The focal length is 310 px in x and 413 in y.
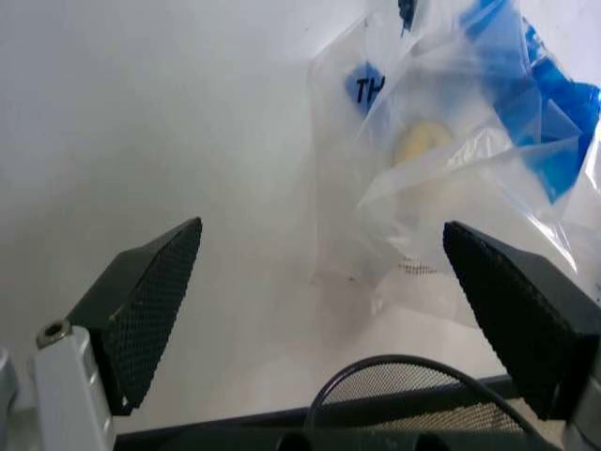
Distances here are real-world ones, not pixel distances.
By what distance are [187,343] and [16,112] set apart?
334 mm

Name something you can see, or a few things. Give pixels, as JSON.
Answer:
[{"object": "bag", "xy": [451, 170]}]

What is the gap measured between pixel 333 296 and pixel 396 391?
229 mm

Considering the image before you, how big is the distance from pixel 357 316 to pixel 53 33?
1.773ft

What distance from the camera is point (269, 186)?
1.536 feet

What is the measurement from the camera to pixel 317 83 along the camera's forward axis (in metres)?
0.44

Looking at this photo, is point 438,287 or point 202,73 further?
point 438,287

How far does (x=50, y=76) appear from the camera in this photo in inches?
15.16

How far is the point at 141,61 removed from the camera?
1.306 feet

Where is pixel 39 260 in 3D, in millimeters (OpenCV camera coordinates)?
(-374, 35, 438)

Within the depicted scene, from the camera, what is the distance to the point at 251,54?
1.372ft

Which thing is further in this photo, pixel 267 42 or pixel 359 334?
pixel 359 334

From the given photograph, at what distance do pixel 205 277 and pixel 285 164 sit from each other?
186 millimetres

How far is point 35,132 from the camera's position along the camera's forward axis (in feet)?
1.30

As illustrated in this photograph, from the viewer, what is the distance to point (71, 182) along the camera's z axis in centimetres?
41.9

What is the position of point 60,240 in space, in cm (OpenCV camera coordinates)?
(-34.3, 1.3, 43.6)

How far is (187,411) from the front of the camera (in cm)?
54.2
